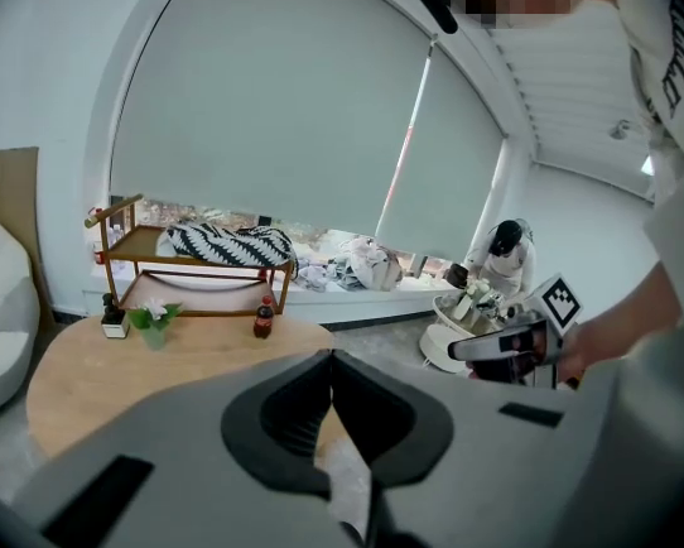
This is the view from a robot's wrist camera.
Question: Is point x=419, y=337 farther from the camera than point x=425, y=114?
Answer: Yes

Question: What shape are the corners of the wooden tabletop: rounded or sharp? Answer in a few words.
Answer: Rounded corners

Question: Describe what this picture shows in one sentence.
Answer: A wide-angle view over a gripper shows a bright room with a wooden table holding a flower and a dark drink bottle, a tiered wooden rack with a black-and-white patterned cloth, large window blinds, and people on the right.

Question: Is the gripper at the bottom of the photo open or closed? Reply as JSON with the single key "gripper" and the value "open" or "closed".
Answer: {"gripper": "open"}

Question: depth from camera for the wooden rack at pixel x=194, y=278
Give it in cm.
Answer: 81.1

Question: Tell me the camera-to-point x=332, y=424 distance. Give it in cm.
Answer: 43.8

